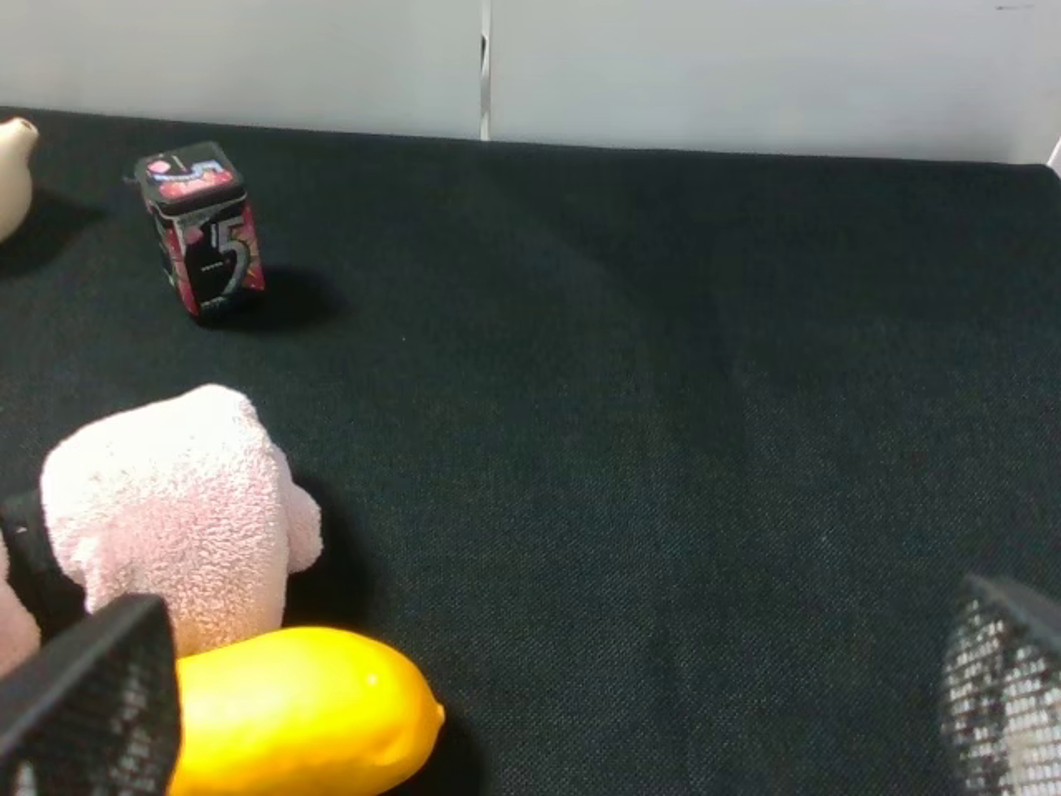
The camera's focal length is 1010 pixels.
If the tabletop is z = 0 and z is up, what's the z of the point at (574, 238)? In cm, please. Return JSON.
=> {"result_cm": 0.0}
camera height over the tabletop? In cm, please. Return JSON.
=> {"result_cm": 37.2}
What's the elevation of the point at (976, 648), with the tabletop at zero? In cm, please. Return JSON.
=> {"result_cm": 27.9}
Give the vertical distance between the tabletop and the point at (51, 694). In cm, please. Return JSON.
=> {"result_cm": 28.8}
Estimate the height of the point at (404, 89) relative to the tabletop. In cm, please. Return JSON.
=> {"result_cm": 2.1}
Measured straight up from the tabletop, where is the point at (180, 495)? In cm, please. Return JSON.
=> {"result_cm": 6.9}
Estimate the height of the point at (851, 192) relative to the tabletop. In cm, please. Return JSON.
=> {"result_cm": 0.0}
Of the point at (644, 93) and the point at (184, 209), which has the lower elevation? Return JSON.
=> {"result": "point at (644, 93)"}
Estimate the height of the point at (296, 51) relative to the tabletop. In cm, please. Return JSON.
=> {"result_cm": 4.1}
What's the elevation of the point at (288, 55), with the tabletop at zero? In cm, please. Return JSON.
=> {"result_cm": 3.8}
